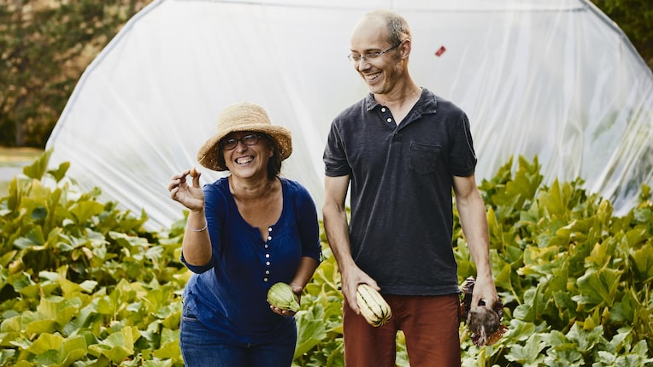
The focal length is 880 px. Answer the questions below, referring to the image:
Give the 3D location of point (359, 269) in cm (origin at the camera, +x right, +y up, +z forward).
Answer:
(10, -27, 277)

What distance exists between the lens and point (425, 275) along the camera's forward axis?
276 centimetres

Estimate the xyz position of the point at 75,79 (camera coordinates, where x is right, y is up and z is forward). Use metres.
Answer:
(-7.37, 3.04, 26.05)

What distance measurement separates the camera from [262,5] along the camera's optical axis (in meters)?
7.28

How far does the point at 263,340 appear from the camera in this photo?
2791 millimetres

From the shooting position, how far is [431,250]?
109 inches

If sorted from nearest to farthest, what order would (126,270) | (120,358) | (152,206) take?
(120,358) < (126,270) < (152,206)

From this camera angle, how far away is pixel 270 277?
2.76 metres

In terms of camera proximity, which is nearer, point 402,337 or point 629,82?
point 402,337

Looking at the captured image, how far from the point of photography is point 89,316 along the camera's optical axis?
4.20 metres

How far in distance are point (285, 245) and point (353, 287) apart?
0.25 m

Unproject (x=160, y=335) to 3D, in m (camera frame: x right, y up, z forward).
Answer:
(-0.77, -0.71, 4.11)

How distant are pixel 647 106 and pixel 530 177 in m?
1.75

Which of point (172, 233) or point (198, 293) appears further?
point (172, 233)

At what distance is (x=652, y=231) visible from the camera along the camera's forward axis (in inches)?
225

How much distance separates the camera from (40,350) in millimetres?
3749

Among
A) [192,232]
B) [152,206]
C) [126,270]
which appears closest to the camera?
[192,232]

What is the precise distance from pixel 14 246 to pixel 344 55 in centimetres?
297

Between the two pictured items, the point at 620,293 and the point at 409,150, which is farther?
the point at 620,293

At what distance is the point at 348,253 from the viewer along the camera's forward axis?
9.20ft

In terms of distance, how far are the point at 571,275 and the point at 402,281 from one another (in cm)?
216

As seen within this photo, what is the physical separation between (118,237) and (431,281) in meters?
3.43

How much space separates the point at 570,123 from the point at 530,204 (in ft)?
4.42
